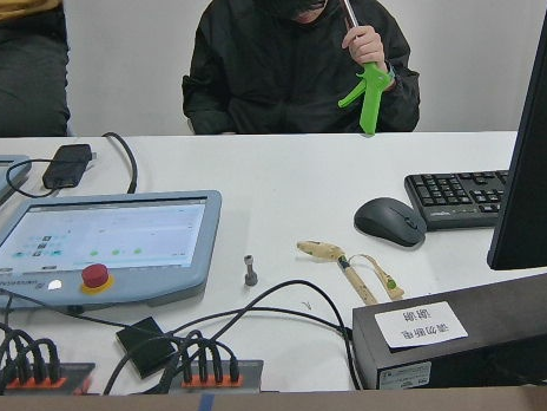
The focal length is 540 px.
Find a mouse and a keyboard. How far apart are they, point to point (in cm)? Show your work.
Mouse: pixel (387, 219), depth ≈ 77.1 cm
Keyboard: pixel (449, 199), depth ≈ 83.5 cm
Gap in the image plane ≈ 10.5 cm
Depth gap = 83.5 − 77.1 = 6.4 cm
Distance = √(gap in the image plane² + depth gap²) = √(10.5² + 6.4²) = 12.3 cm
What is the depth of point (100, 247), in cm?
71.4
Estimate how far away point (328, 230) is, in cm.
79.4
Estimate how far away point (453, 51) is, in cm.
229.1
